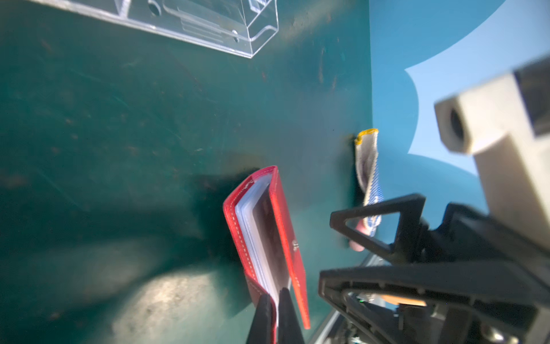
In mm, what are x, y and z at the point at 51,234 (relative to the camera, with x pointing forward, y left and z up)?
(77, 89, -19)

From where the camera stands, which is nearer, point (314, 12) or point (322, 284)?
point (322, 284)

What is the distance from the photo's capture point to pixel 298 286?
0.453 ft

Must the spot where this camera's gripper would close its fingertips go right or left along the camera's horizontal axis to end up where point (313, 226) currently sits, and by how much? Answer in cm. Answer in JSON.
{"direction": "right", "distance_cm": 5.4}

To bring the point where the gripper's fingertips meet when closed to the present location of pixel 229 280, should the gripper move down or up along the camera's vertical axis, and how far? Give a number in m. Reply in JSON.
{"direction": "down", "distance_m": 0.019}

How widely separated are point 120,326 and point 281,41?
0.241 meters

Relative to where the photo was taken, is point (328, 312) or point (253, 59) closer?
point (253, 59)

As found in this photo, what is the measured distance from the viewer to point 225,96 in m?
0.142

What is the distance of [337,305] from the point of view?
0.422 feet

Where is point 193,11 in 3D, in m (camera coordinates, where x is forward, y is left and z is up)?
(0.122, 0.050, 0.102)

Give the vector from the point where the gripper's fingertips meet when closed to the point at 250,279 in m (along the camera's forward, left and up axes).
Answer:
(0.019, 0.013, -0.003)

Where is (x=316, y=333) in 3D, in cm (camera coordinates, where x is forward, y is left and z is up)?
(25.7, -5.9, -18.9)

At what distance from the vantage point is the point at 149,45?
0.341ft

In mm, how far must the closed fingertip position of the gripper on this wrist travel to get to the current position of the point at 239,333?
89

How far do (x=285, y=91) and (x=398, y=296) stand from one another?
7.30 inches

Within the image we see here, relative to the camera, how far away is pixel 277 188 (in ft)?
0.451

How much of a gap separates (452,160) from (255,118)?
21.50 inches

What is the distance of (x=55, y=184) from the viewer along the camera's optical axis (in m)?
0.078

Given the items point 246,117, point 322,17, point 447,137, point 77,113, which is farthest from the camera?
point 322,17

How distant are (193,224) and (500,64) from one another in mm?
661

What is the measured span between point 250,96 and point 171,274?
0.443 ft

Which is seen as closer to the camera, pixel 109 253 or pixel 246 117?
pixel 109 253

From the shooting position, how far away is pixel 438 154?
0.482m

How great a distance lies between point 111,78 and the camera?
0.092m

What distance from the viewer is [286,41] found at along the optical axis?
20.4cm

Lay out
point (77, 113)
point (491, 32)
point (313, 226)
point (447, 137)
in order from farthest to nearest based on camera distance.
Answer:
point (491, 32)
point (313, 226)
point (447, 137)
point (77, 113)
